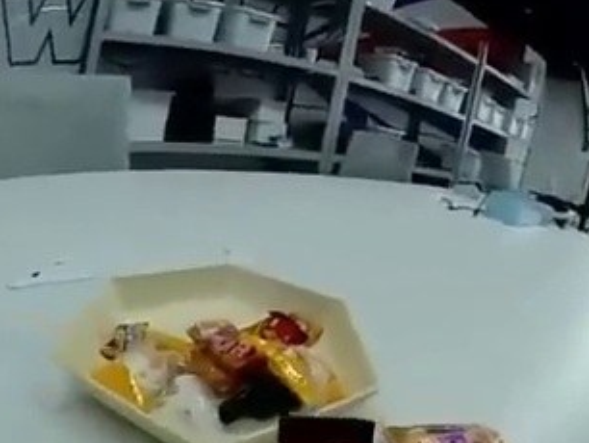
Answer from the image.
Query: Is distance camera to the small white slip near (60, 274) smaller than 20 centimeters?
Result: no
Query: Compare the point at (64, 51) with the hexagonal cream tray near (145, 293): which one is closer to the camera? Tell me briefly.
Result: The hexagonal cream tray near (145, 293) is in front.
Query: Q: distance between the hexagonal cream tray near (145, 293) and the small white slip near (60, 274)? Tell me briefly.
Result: The distance is about 12.7 centimeters.
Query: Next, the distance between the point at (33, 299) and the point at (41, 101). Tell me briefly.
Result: I'd say 78.8 centimeters.
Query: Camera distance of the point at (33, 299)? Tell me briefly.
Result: About 31.0 centimeters.
